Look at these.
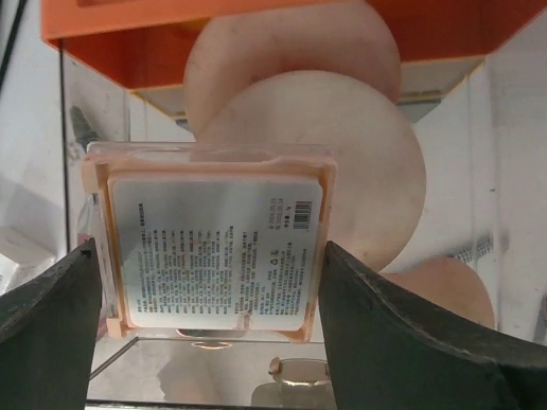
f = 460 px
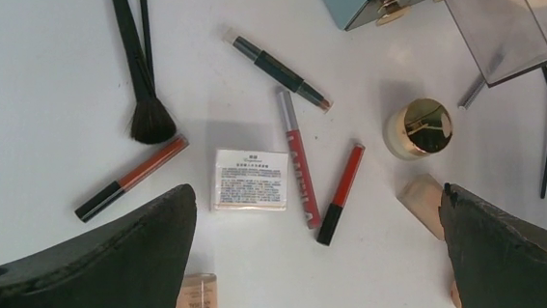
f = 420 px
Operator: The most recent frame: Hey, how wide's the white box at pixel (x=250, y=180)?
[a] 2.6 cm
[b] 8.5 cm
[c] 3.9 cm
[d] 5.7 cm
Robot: d
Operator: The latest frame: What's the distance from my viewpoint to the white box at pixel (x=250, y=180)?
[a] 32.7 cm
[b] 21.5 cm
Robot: a
